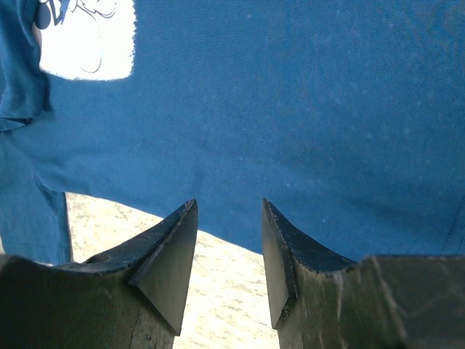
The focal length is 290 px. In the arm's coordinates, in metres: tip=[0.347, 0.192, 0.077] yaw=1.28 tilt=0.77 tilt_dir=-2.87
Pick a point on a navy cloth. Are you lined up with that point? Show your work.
Navy cloth: at (322, 108)
Where the gripper would land if lowered vertically: (272, 179)
Gap right in the image ~ 0.031 m
Gap up in the image ~ 0.050 m
Image right, in the arm's axes = (cos(yaw), sin(yaw)) = (cos(1.28), sin(1.28)) = (0.287, 0.958)
Image up, in the arm's axes = (-sin(yaw), cos(yaw)) = (-0.958, 0.287)
Move = gap right * image right + gap up * image up = 0.031 * (0.287, 0.958) + 0.050 * (-0.958, 0.287) = (-0.039, 0.044) m
Goal = tip + move = (0.347, 0.192) + (-0.039, 0.044) = (0.308, 0.236) m
Length of the move = sqrt((-0.039)**2 + 0.044**2) = 0.059 m
Lined up (within 0.02 m)? 0.059 >= 0.02, so no
